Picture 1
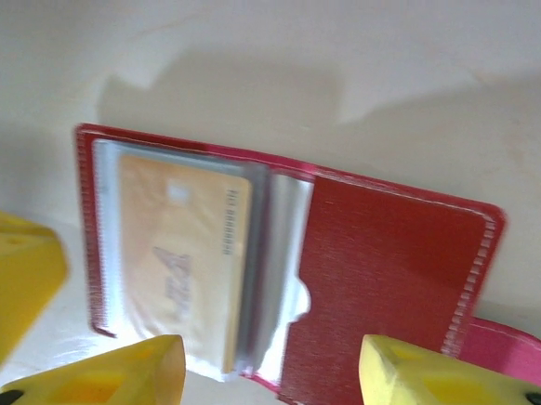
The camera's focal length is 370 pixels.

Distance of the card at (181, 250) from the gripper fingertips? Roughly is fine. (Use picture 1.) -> 64 mm from the fingertips.
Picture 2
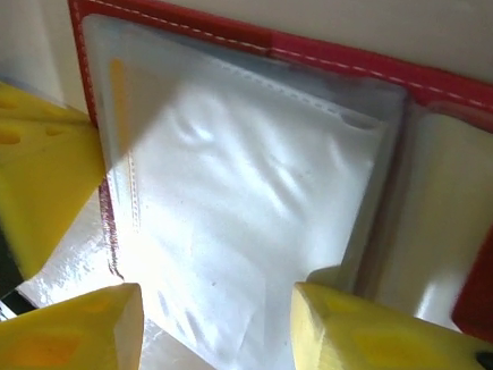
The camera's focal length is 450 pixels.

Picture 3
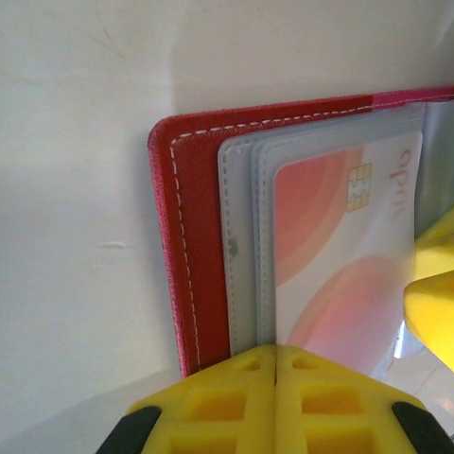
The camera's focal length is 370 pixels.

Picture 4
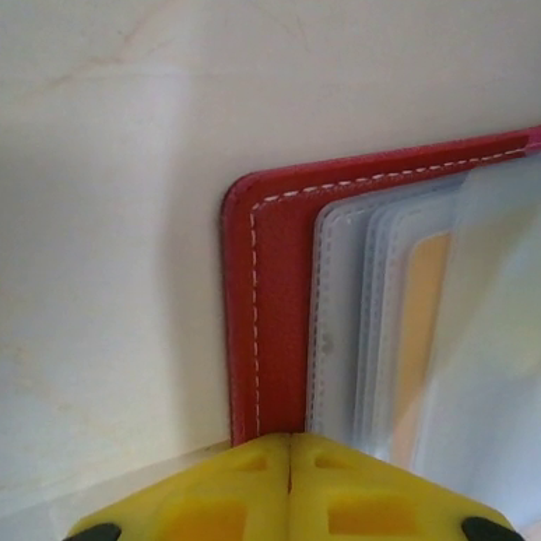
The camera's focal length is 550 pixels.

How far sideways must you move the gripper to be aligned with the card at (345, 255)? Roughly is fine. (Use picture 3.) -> 18 mm right, approximately.
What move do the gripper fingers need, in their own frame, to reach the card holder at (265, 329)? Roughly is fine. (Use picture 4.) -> 4 mm left, 28 mm up and 2 mm back to reach the card holder at (265, 329).
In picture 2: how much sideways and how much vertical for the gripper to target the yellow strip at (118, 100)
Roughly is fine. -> Go 24 mm left and 34 mm up.
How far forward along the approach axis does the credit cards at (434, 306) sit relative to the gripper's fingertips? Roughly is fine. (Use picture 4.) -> Something like 13 mm.
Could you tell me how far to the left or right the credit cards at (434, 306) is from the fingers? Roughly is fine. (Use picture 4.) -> Looks like 25 mm right.
